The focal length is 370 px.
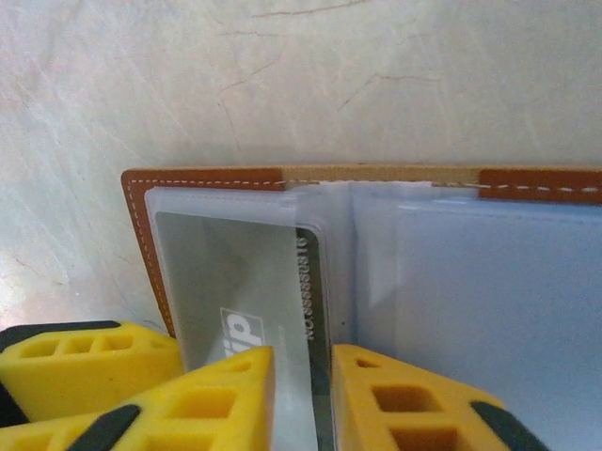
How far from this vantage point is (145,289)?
14.7 cm

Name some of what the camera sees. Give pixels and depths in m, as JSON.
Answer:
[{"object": "pale counter", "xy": [282, 75], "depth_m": 0.085}]

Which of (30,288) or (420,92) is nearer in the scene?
(420,92)

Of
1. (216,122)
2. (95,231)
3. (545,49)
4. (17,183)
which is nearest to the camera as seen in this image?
(545,49)

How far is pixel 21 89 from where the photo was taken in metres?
0.15

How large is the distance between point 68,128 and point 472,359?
0.15 meters

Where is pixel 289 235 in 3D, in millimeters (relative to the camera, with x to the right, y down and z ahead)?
(-2, 2, 80)

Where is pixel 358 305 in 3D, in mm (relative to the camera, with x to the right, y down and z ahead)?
(15, 19, 87)

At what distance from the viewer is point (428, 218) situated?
73mm

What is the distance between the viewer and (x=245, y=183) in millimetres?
91

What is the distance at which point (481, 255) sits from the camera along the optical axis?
0.228 ft

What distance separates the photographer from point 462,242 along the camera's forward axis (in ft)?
0.23

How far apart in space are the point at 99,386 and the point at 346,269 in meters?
0.10

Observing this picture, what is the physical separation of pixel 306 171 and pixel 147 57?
0.06 metres

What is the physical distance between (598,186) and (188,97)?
95 mm

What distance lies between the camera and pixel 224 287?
98mm

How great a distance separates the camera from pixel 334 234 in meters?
0.08

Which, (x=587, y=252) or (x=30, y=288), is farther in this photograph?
(x=30, y=288)
